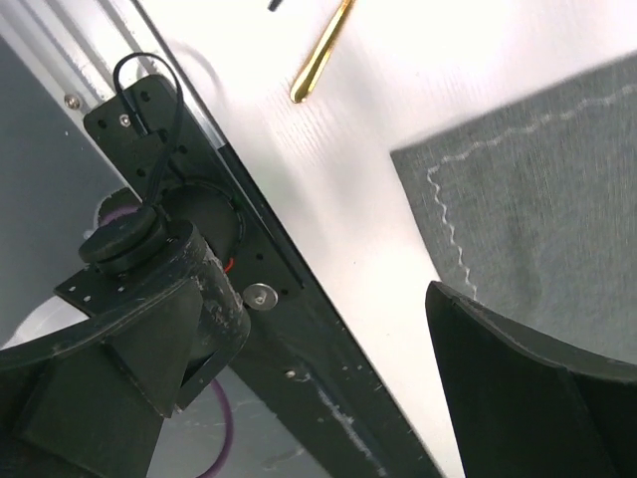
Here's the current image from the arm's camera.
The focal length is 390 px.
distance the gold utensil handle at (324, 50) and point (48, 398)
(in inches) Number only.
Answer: 9.0
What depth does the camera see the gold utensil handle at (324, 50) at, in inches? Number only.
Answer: 9.4
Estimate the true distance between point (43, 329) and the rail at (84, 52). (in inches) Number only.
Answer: 7.2
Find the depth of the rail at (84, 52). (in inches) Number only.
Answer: 9.8
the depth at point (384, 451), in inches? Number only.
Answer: 18.3
